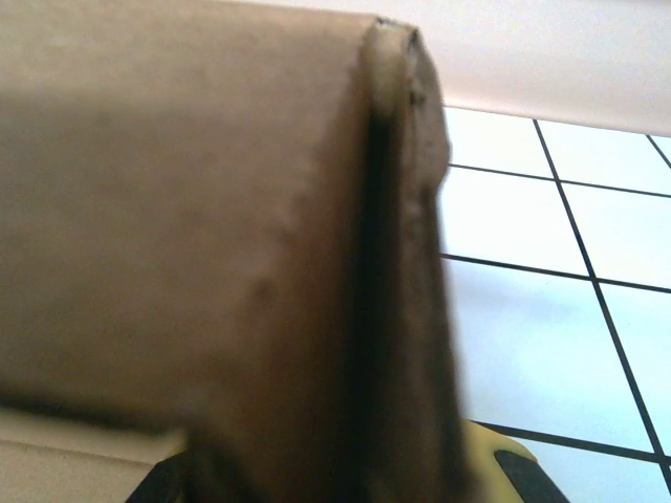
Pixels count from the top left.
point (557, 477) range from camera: 16.1 cm.
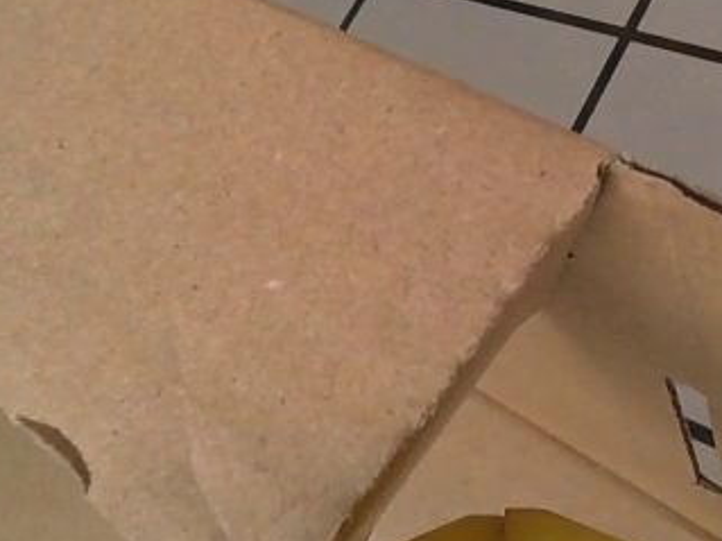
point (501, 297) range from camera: 7.4 cm.
